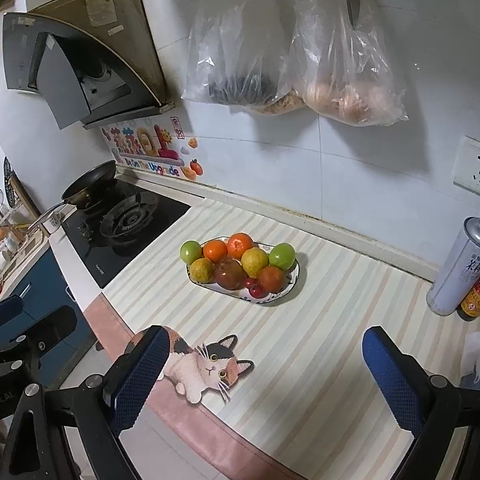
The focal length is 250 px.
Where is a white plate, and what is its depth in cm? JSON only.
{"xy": [292, 274], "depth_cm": 54.2}
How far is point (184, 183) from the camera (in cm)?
85.8
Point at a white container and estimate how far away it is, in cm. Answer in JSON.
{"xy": [477, 241], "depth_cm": 28.9}
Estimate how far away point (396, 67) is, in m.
0.22
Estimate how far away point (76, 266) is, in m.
0.72
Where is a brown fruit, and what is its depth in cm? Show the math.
Position in the image: (270, 278)
Edges: (262, 269), (281, 289)
Size in pixels = sqrt((281 - 262)^2 + (289 - 269)^2) = 28 px
Physical size: about 5.6 cm
Distance from the camera = focal length * physical size / size in pixels = 250 * 5.6 / 28 = 50.0 cm
